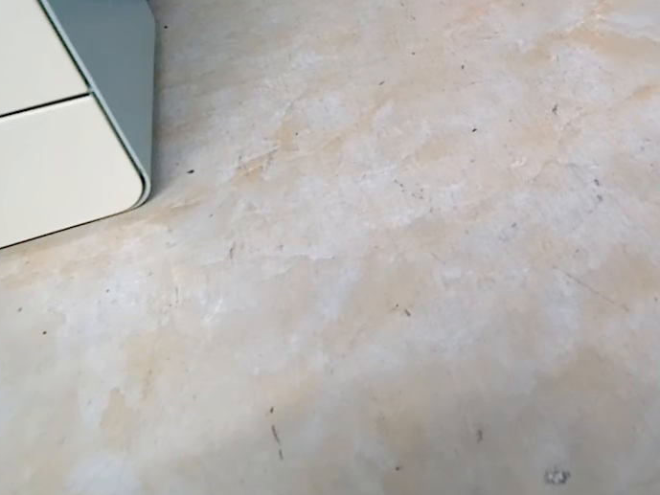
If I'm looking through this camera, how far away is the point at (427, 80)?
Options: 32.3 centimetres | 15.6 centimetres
32.3 centimetres
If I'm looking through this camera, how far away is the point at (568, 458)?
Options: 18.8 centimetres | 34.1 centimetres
18.8 centimetres
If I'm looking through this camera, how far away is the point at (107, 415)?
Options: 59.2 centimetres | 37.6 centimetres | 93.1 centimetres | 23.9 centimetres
23.9 centimetres
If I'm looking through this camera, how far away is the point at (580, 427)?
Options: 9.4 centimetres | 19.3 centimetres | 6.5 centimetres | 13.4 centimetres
19.3 centimetres
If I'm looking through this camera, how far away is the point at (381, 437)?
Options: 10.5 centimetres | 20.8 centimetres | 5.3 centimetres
20.8 centimetres
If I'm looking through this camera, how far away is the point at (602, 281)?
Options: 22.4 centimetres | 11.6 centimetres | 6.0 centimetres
22.4 centimetres
